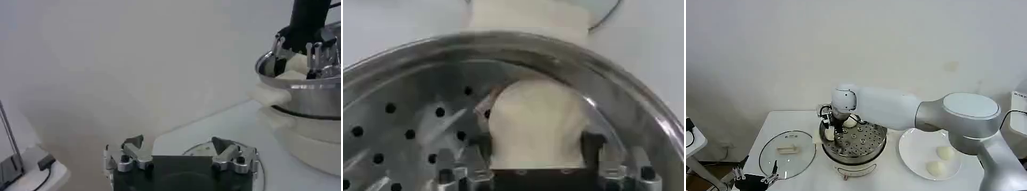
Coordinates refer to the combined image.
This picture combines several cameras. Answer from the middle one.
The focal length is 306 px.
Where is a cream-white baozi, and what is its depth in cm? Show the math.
Location: (533, 117)
Opposite edges: (488, 124), (588, 124)
Apparent size = 588 - 488 = 100 px
True size: about 6.5 cm
Distance from the camera = focal length * true size / apparent size = 306 * 6.5 / 100 = 19.9 cm
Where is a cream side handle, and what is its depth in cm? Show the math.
Location: (529, 14)
Opposite edges: (472, 5), (588, 20)
Apparent size = sqrt((588 - 472)^2 + (20 - 5)^2) = 117 px
True size: about 7.3 cm
Distance from the camera = focal length * true size / apparent size = 306 * 7.3 / 117 = 19.1 cm
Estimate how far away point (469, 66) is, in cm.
21.1
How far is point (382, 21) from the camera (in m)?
0.347
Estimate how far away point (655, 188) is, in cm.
12.3
